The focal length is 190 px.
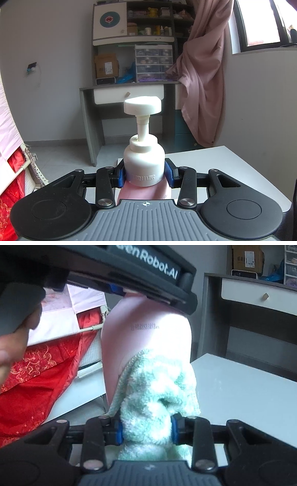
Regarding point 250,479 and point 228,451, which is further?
point 228,451

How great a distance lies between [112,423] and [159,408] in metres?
0.03

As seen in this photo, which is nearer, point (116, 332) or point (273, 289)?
point (116, 332)

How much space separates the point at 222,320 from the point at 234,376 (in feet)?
3.95

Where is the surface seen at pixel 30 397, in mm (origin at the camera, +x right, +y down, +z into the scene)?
(-411, 112, 565)

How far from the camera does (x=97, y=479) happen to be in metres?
0.05

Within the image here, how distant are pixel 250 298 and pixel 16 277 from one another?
1138 millimetres

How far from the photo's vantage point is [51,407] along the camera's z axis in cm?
61.1

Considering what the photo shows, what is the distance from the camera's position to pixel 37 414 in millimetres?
585

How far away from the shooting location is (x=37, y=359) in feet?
1.82

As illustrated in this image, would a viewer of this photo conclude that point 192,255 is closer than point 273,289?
No

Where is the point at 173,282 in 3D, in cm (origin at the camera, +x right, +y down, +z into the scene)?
(1.2, -3.9, 8.3)

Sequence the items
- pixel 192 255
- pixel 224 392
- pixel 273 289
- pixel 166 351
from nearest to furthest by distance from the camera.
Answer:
pixel 166 351 < pixel 224 392 < pixel 273 289 < pixel 192 255

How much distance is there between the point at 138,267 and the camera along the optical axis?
6.7 centimetres

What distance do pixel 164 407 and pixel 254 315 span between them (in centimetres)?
164.6

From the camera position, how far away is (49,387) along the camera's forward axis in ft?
1.99

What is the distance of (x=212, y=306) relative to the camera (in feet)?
4.01

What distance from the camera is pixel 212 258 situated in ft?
4.98

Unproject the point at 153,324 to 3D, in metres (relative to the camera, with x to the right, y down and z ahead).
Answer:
(0.004, -0.030, 0.140)

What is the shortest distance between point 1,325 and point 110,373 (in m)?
0.10

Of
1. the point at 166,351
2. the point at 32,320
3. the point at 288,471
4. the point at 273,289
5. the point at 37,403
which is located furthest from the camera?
the point at 273,289

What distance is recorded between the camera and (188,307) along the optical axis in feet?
0.49

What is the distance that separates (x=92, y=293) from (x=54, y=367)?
29.6 cm
